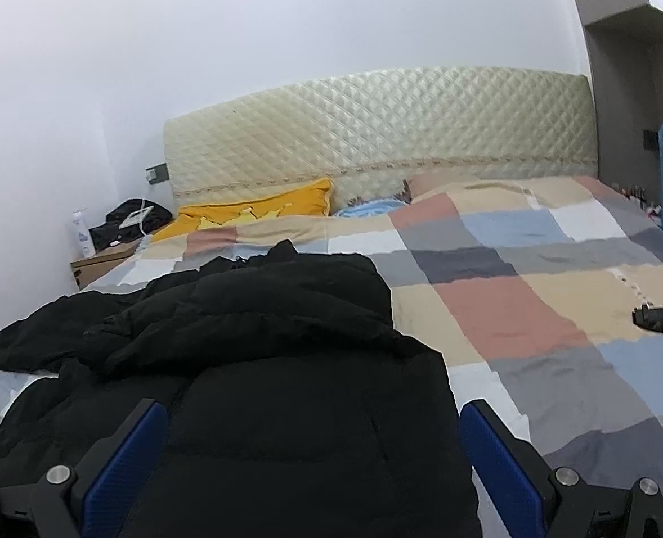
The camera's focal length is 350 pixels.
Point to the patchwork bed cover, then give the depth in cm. x=542, y=313, 46.8 cm
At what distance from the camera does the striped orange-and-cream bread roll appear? I can't spot any striped orange-and-cream bread roll.
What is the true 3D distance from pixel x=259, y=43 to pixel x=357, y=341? 131.0 cm
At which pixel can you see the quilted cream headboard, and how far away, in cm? x=373, y=122, 114.9 cm
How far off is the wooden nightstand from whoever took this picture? 120.4 cm
